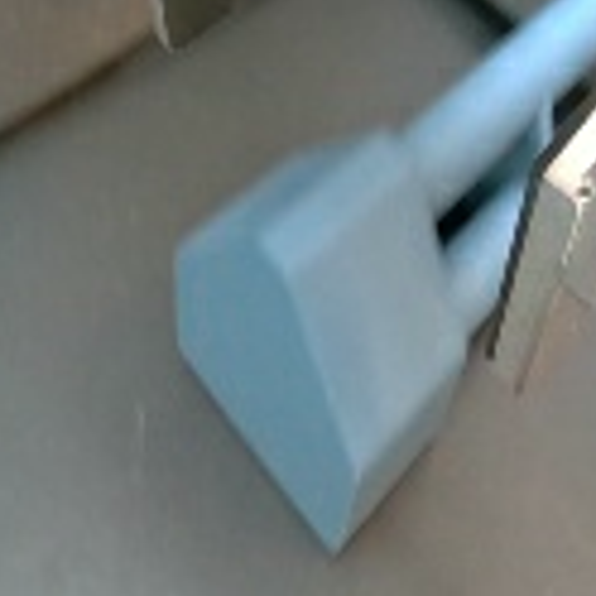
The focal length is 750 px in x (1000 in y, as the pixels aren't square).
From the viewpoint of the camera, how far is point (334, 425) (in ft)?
0.526

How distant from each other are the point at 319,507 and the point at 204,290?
48 mm

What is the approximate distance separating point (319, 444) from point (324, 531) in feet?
0.082

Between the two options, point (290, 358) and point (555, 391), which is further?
point (555, 391)

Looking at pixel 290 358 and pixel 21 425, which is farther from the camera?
pixel 21 425

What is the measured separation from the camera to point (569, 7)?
0.219 meters

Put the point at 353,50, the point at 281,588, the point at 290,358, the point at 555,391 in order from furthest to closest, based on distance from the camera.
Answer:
1. the point at 353,50
2. the point at 555,391
3. the point at 281,588
4. the point at 290,358

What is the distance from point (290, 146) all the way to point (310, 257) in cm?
10.2

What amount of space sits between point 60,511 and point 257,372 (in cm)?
5.9

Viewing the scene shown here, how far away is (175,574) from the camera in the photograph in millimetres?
185

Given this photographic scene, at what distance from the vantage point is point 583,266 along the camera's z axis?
114mm

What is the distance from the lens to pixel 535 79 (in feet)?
0.672

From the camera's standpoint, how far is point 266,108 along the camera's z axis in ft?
0.851

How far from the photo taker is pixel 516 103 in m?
0.200

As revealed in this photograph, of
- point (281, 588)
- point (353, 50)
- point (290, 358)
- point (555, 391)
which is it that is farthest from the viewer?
point (353, 50)

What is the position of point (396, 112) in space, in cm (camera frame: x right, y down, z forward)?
(3.5, -4.9, 26.3)

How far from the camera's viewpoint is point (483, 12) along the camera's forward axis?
0.290 m

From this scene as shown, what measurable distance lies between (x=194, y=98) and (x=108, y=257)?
57 millimetres

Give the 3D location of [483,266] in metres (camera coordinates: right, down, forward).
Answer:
(0.049, -0.006, 0.198)

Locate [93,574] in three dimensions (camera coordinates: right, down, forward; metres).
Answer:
(-0.050, 0.051, 0.184)

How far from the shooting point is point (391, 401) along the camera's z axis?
0.168 meters

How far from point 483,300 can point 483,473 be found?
35mm

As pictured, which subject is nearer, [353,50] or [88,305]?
[88,305]
